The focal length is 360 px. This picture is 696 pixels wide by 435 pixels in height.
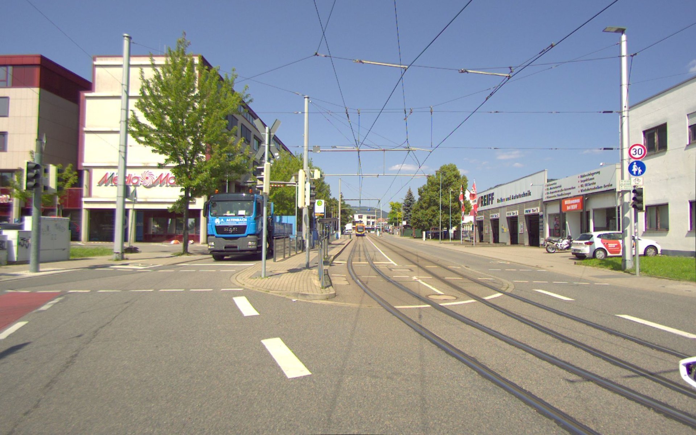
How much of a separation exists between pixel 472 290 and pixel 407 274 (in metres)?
2.94

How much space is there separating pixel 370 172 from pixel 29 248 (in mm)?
16817

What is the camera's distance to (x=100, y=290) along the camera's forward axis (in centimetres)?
794

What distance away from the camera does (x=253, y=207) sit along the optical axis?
16.2 metres

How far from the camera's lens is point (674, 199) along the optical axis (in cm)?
1870

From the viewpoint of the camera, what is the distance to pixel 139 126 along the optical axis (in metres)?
17.3

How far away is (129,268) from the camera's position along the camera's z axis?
1170cm

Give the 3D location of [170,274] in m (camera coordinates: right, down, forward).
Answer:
(-5.40, 1.55, 10.67)

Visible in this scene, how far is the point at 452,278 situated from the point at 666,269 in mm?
8085

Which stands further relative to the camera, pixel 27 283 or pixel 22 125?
pixel 22 125

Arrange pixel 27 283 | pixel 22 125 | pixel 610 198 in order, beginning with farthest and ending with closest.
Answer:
pixel 22 125, pixel 610 198, pixel 27 283

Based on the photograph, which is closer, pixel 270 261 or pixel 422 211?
pixel 270 261

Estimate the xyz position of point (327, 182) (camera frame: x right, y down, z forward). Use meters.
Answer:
(-3.94, -6.15, 60.43)

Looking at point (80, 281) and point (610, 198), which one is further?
point (610, 198)

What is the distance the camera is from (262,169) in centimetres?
1023

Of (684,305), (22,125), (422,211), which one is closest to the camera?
(684,305)

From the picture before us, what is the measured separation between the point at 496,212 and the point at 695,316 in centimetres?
3776

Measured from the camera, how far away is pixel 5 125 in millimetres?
37000

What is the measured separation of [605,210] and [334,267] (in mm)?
29690

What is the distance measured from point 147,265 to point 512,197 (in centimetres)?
3560

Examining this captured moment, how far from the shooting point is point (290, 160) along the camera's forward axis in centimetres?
4069

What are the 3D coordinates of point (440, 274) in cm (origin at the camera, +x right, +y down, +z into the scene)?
(303, 178, 1209)

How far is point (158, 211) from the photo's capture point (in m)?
38.9
